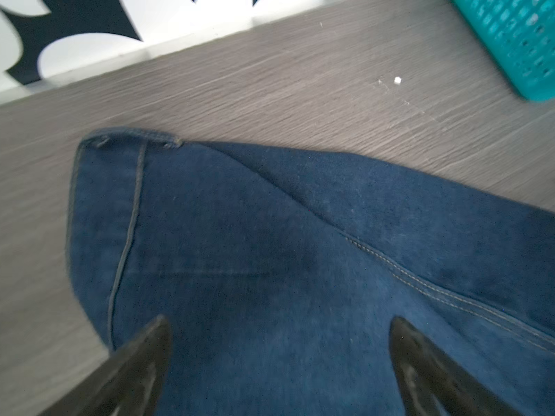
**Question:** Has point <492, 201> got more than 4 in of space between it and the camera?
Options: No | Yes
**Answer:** Yes

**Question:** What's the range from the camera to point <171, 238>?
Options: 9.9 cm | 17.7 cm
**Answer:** 17.7 cm

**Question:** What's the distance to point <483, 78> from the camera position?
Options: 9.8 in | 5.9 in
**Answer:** 9.8 in

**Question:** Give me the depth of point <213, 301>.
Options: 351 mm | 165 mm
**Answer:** 165 mm

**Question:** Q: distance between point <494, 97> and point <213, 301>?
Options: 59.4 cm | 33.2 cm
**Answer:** 33.2 cm

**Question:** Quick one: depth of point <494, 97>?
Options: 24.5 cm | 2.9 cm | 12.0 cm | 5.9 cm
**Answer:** 24.5 cm

